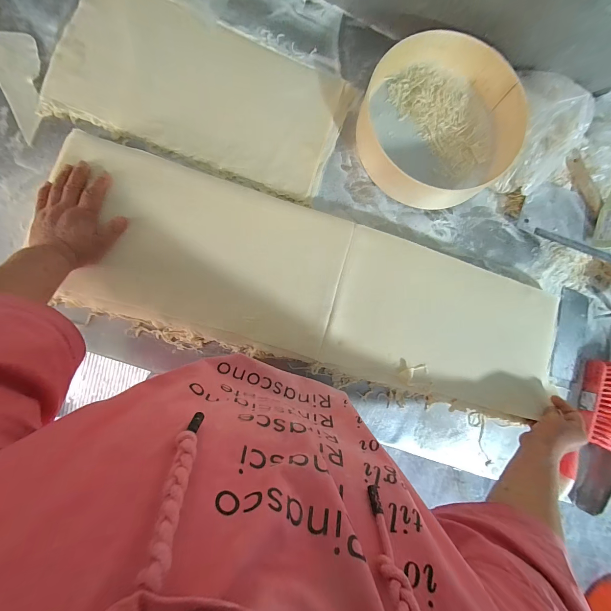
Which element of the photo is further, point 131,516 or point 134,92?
point 134,92

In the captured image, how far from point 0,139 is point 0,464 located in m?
0.558

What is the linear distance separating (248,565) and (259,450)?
74 millimetres

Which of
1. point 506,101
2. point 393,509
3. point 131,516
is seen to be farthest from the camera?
point 506,101

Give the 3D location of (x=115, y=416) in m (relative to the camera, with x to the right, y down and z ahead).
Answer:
(-0.152, 0.089, 0.223)

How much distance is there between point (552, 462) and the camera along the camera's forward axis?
0.421 m

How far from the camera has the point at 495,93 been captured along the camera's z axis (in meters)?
0.539

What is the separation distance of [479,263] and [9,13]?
945 millimetres

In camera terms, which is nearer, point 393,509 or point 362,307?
point 393,509

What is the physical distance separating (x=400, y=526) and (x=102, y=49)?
0.765 m

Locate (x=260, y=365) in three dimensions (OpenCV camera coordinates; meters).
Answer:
(-0.058, 0.077, 0.356)

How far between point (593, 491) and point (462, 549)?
0.511 metres

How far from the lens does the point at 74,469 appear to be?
167 millimetres

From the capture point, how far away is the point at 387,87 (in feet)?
1.809

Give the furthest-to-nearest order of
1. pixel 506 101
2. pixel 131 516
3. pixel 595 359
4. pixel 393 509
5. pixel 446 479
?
pixel 446 479 > pixel 595 359 > pixel 506 101 > pixel 393 509 > pixel 131 516

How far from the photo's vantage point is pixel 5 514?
137 millimetres

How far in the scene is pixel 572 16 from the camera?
0.447 m

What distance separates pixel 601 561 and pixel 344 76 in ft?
7.605

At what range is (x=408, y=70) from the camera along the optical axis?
0.551m

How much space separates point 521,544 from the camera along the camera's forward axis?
310 millimetres

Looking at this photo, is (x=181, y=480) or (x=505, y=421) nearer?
(x=181, y=480)

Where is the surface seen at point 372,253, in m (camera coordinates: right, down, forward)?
(0.117, -0.091, 0.489)

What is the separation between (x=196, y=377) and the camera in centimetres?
29.4
